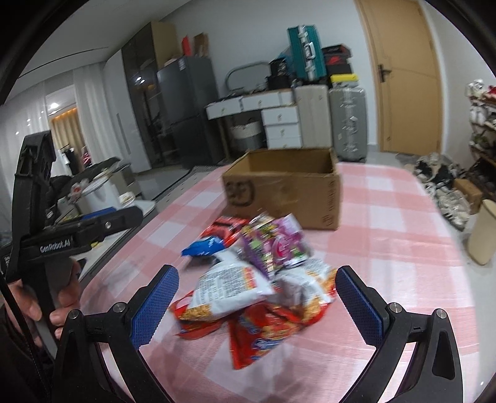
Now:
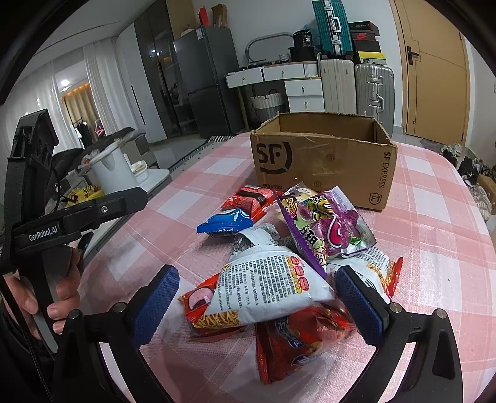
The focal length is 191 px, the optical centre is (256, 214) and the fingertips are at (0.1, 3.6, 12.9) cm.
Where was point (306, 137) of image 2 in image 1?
[263, 176]
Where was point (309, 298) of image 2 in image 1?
[257, 293]
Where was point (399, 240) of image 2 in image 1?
[349, 252]
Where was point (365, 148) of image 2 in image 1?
[311, 180]
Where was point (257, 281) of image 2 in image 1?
[222, 284]
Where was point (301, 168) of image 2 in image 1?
[263, 200]
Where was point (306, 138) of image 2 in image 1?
[263, 176]
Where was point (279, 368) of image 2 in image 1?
[245, 353]
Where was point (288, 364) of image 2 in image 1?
[250, 348]
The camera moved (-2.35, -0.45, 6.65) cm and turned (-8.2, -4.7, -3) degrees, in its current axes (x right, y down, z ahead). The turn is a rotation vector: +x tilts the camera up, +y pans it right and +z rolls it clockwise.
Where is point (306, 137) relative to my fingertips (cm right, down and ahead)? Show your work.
In image 1: (263, 176)
Lens distortion: too large to triangulate
Depth by eye ≈ 23.3 cm
Right of the camera ≈ 6.7 cm
Down from the camera ≈ -10.2 cm
Offset = (right, down, depth) − fingertips = (6.7, -10.2, 23.3) − (0.1, 3.6, 12.9) = (6.6, -13.8, 10.4) cm
If I closed now, would that point be between the fingertips? no
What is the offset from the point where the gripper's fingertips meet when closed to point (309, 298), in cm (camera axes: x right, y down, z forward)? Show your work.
In image 1: (257, 293)
Lens distortion: too large to triangulate
Depth by eye ≈ 11.7 cm
Right of the camera ≈ 3.6 cm
Down from the camera ≈ 5.7 cm
Offset = (right, down, depth) − fingertips = (3.6, 5.7, 11.7) − (0.1, 3.6, 12.9) = (3.5, 2.1, -1.2) cm
If I closed now, would that point be between the fingertips? maybe
